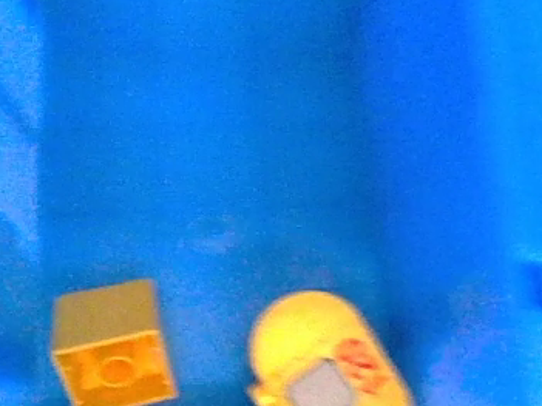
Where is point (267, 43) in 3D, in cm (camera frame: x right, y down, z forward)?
(0.0, -6.5, 25.9)

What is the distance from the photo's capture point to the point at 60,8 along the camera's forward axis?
0.837 feet

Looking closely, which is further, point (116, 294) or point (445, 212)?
point (116, 294)

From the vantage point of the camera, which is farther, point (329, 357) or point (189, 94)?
point (189, 94)

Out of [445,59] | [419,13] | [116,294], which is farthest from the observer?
[116,294]

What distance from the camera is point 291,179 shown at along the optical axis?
0.242 meters

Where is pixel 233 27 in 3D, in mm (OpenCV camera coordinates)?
(-14, -72, 260)

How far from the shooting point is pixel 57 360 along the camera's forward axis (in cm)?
18.8

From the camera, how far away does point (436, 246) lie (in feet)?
0.569

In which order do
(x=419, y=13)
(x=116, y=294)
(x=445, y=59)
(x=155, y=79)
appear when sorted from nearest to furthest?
(x=445, y=59) < (x=419, y=13) < (x=116, y=294) < (x=155, y=79)

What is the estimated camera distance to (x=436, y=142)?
174mm

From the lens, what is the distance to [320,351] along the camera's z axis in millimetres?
192

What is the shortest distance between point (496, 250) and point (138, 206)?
0.142 metres

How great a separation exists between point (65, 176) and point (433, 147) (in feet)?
0.445

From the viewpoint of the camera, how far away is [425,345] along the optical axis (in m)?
0.182

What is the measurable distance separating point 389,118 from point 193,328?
0.104 meters

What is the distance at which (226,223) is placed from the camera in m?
0.235

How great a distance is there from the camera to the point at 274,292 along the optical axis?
22.7 cm

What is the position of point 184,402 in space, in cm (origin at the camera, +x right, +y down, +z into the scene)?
(-3.1, 7.1, 21.3)

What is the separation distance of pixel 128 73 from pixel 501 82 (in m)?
0.156

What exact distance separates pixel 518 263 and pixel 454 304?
3.6cm

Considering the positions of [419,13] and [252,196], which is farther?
[252,196]

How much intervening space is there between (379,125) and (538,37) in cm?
9.2
